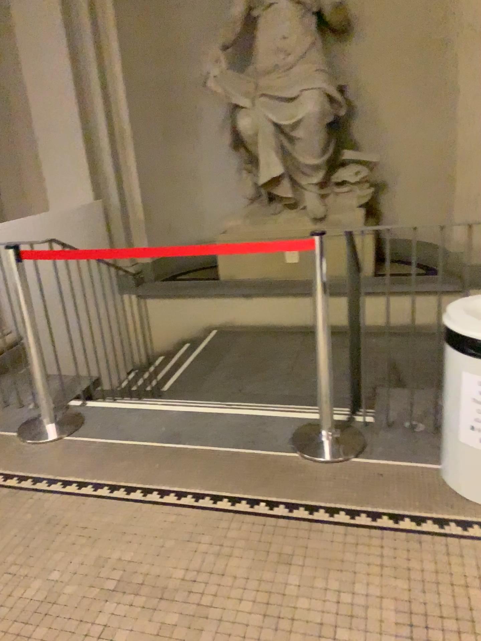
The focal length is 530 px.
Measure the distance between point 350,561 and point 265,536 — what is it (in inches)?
12.8

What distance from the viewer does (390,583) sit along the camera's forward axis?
1719 millimetres

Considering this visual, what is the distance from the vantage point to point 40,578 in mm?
1874

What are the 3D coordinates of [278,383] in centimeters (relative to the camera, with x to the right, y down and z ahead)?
(32, 57, 430)

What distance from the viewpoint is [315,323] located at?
240 centimetres

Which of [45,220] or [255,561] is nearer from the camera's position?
[255,561]

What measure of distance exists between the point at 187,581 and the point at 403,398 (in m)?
1.49

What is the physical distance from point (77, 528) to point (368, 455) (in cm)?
129

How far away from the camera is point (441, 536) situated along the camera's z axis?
1891 mm

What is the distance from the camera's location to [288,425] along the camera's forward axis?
2764mm

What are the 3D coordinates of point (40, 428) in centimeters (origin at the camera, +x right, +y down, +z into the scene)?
(-109, 63, 289)

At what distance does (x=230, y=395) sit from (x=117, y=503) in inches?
76.3

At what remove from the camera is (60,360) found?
484 centimetres

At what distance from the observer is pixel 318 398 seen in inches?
98.3

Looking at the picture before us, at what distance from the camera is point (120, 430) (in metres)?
2.85

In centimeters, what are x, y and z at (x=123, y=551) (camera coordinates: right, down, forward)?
(-44, 89, 197)

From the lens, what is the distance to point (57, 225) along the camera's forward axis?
4824mm

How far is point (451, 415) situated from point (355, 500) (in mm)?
503

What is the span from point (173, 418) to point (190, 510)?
790 mm
